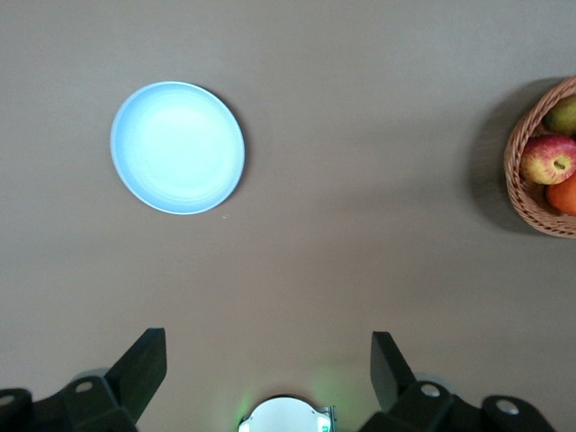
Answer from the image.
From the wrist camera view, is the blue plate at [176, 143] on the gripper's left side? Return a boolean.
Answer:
True
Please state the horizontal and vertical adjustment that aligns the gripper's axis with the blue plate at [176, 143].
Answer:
Left by 16.7 centimeters and up by 14.7 centimeters
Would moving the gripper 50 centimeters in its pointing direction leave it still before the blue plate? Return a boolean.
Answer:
False
